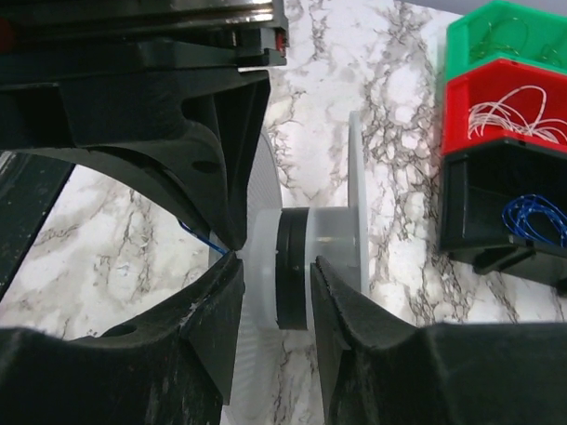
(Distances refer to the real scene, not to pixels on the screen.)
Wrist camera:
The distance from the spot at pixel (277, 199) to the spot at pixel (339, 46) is 13.4 inches.
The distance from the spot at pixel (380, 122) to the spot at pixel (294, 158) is 5.0 inches.
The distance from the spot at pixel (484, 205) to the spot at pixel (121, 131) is 17.0 inches.
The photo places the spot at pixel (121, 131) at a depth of 2.6 inches.
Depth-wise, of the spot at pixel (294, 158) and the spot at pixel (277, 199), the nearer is the spot at pixel (277, 199).
